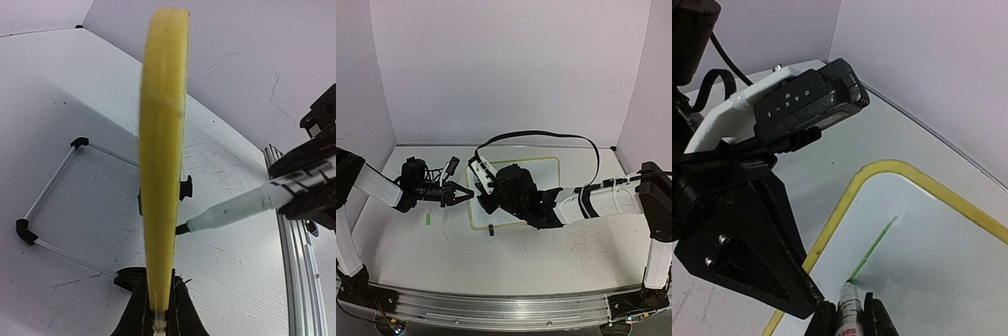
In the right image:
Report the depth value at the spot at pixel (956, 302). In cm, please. 11.6 centimetres
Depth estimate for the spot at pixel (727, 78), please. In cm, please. 14.2 centimetres
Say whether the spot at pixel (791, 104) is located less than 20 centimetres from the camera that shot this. yes
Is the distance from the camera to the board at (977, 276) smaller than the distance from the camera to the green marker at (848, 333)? no
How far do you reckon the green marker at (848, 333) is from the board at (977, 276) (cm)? 7.5 centimetres
